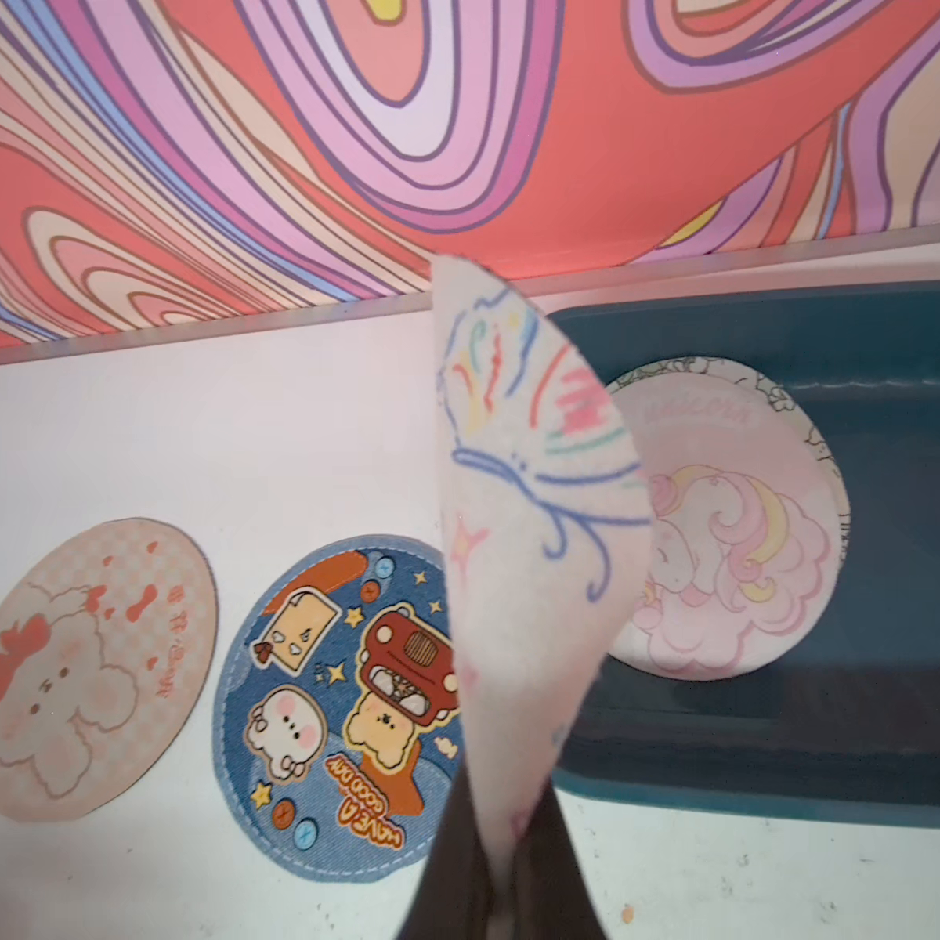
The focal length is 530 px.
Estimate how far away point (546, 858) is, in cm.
6.7
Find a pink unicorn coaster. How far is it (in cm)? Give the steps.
Location: (745, 478)
Endpoints: (728, 360), (731, 676)
Size in the image = √((731 − 728)² + (676 − 360)²) = 316 px
Real size ≈ 18.6 cm
Distance from the camera = focal length × real size ÷ size in the image = 530 × 18.6 ÷ 316 = 31.2 cm
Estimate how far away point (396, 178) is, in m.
0.39
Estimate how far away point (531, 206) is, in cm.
40.7
